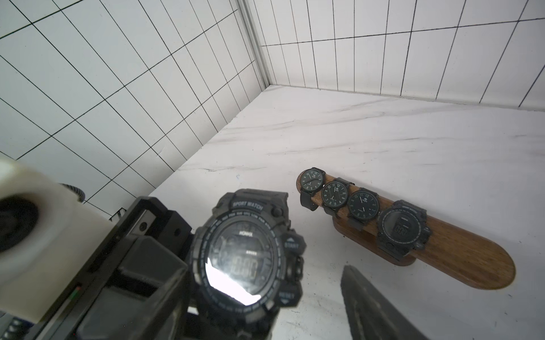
The depth of the wooden stand near x=471, y=259 is 202 millimetres.
From where the picture was taken, the black digital watch near x=245, y=259 is about 82 millimetres away.
The vector from the wooden stand near x=471, y=259 to the black digital watch near x=245, y=259 has a length of 262 millimetres.
